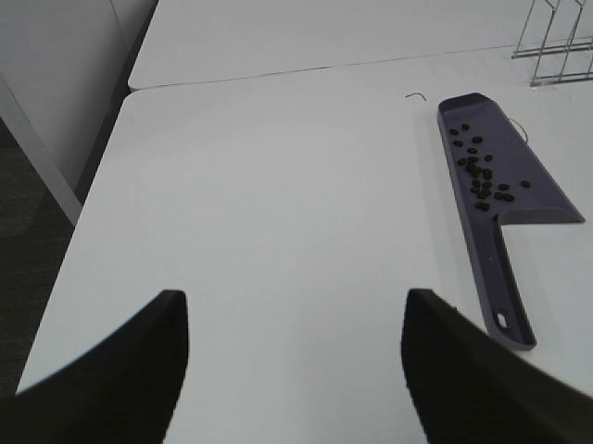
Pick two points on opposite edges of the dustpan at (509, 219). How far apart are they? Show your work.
True size: about 11.3 cm
Endpoints: (463, 230), (572, 205)
Size in the image = sqrt((572 - 463)^2 + (230 - 205)^2) = 112 px
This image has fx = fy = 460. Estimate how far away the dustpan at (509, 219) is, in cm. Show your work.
Distance from the camera = focal length * true size / size in the image = 460 * 11.3 / 112 = 46.4 cm
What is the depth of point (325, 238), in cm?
45.6
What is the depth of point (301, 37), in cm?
72.4
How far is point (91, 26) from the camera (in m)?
0.71
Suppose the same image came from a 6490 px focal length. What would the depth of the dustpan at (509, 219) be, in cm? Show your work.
Distance from the camera = focal length * true size / size in the image = 6490 * 11.3 / 112 = 654.8 cm
